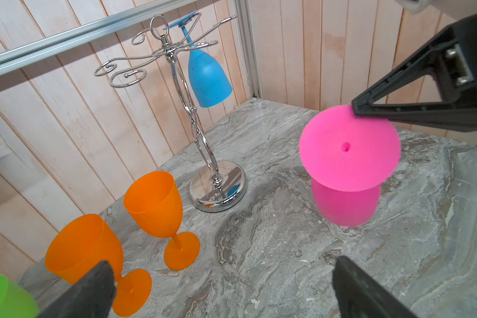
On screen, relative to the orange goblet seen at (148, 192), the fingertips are lower.
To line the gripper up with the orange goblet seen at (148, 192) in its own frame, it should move 12.7 centimetres to the left and 16.2 centimetres down.
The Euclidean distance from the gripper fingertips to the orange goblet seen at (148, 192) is 32.9 centimetres.
